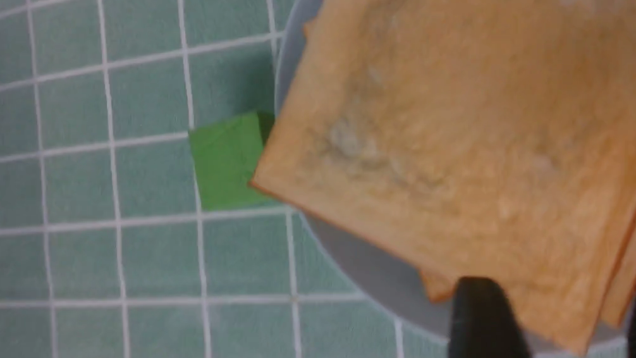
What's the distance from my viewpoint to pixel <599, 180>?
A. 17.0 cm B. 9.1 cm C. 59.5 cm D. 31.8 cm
A.
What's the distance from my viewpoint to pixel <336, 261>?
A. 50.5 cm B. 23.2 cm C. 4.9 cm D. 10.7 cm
B.
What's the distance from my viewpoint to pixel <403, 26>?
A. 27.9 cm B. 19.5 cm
B.
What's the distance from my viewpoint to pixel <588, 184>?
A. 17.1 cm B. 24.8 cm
A.
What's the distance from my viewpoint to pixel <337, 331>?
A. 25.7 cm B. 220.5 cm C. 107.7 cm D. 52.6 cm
A.
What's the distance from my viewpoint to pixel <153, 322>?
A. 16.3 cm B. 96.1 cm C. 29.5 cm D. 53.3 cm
C.
